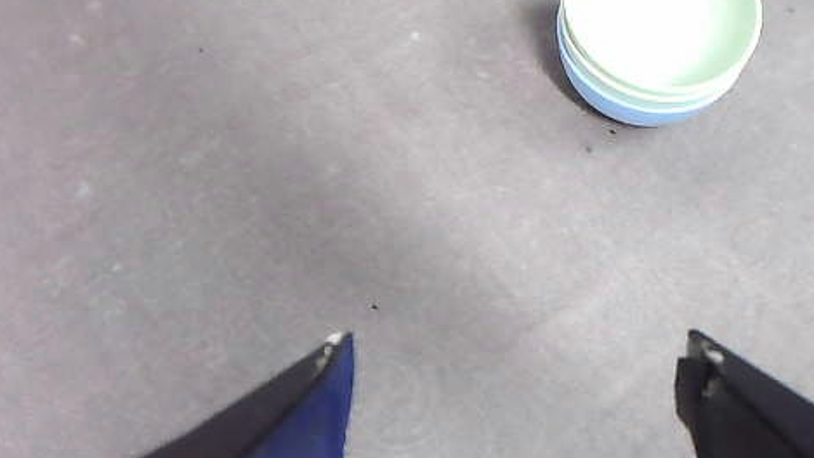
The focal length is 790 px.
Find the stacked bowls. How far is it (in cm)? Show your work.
Position in the image: (660, 19)
Edges: (556, 21), (761, 21)
Size in the image = 761 - 556 = 205 px
True size: about 15.2 cm
Depth = focal length * true size / size in the image = 790 * 15.2 / 205 = 58.6 cm
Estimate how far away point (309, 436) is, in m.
0.11
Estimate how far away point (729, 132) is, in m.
0.61
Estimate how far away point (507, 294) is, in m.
0.53
